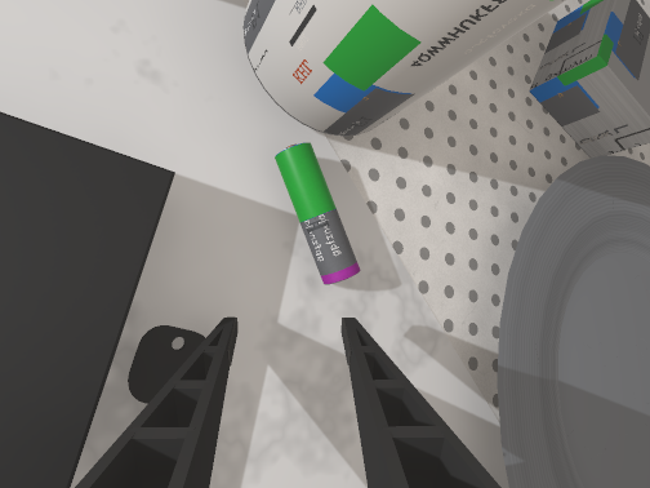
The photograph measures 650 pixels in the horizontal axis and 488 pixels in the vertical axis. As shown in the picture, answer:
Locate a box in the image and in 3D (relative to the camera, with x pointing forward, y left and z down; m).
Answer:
[608,75], at (0.196, -0.143, -0.086)

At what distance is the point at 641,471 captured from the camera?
8.33 inches

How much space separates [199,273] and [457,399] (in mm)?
119

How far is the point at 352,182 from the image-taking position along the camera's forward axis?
0.15 meters

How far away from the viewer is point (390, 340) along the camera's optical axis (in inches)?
6.03

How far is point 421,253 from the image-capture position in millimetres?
167

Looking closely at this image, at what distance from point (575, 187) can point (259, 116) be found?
0.17m

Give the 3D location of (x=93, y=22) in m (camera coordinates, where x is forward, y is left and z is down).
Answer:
(0.113, 0.076, -0.073)

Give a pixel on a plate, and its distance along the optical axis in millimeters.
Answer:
(631,377), 220 millimeters

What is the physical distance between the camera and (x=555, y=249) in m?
0.19

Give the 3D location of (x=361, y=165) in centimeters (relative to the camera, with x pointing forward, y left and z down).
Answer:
(15.8, -1.5, -3.3)

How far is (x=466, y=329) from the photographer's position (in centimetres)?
17.4

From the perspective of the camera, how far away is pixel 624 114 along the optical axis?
8.23 inches

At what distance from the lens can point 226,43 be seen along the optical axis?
134 mm

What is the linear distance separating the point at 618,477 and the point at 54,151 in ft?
0.90

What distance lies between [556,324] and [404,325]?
0.286ft

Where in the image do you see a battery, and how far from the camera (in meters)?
(317, 213), 0.129 meters
